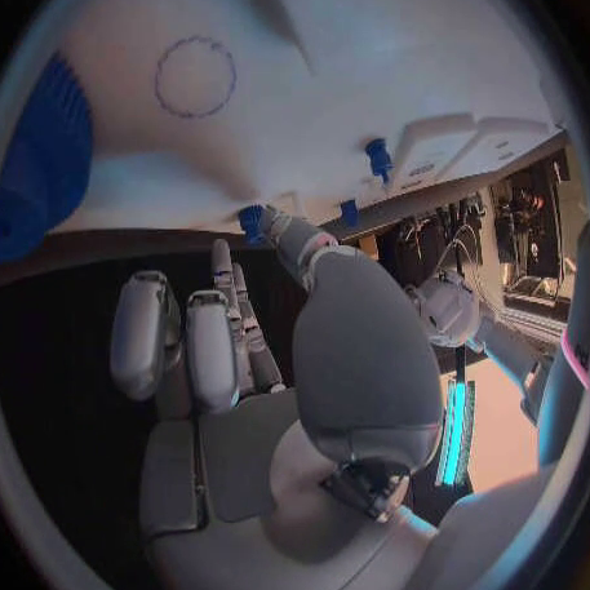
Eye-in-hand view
What's the distance from my viewpoint to the surface at (248, 109)? [centimeters] Spell it out.
Answer: five centimetres
Find the distance between the surface at (310, 116) and the camera. [centimeters] Spell it out.
Answer: six centimetres
Compute the norm of the vector from the surface at (248, 109) to the surface at (310, 116). [centimeters] Spell it out.
Answer: three centimetres
What is the distance between the camera and the surface at (180, 178)? [centimeters] Spell it out.
Answer: seven centimetres
